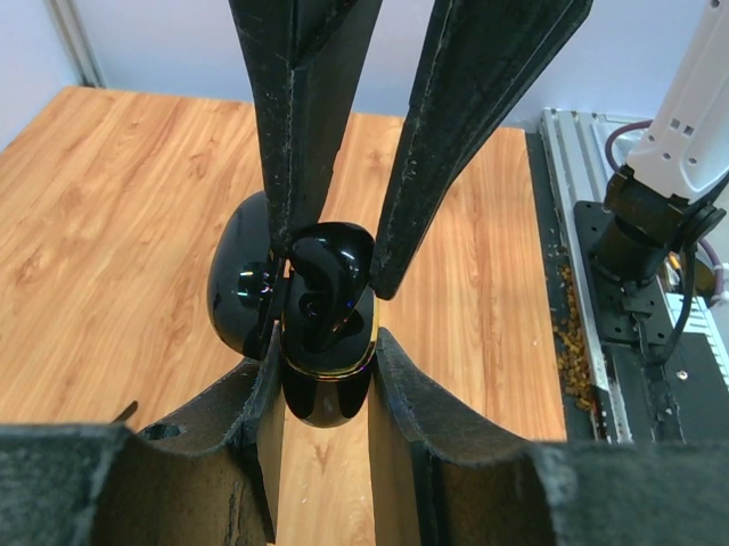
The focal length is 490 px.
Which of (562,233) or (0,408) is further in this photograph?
(562,233)

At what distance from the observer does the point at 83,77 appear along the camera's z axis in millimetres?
773

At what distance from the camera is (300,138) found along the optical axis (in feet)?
0.28

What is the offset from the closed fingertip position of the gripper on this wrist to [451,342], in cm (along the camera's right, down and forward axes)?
(9.4, 4.9, 33.2)

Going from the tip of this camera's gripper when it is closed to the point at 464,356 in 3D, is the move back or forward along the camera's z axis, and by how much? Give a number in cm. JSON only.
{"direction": "forward", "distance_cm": 32.4}

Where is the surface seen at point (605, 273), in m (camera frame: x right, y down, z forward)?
(0.253, 0.001, 0.532)

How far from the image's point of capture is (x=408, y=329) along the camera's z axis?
48.9 centimetres

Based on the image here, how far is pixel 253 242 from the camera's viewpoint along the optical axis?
0.11 m

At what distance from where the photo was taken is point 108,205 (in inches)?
22.70

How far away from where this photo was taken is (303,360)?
10.4 centimetres

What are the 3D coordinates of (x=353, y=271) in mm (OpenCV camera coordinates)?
(-2, 0, 99)

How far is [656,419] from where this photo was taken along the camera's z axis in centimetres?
44.5

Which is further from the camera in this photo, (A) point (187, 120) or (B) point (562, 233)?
(A) point (187, 120)

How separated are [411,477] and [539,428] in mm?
404

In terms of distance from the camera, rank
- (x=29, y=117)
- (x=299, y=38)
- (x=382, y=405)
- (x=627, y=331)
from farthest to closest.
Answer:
(x=29, y=117), (x=627, y=331), (x=382, y=405), (x=299, y=38)

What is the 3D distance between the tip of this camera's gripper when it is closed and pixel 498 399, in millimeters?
337

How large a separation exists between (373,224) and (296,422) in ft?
0.83

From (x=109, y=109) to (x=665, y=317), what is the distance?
76.4cm

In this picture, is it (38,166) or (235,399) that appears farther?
(38,166)

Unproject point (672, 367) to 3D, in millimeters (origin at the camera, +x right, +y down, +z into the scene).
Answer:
(287, 89, 472)

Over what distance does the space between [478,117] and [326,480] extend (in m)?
0.37

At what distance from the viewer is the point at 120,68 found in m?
0.78

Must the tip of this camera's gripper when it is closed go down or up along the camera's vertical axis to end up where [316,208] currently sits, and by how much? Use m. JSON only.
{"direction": "up", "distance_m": 0.033}

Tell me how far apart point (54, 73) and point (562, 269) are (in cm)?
77.3

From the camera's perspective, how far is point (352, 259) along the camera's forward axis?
99 millimetres

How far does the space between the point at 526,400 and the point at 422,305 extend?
0.13 metres

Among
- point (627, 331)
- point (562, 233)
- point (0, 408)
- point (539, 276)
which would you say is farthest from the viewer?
point (562, 233)
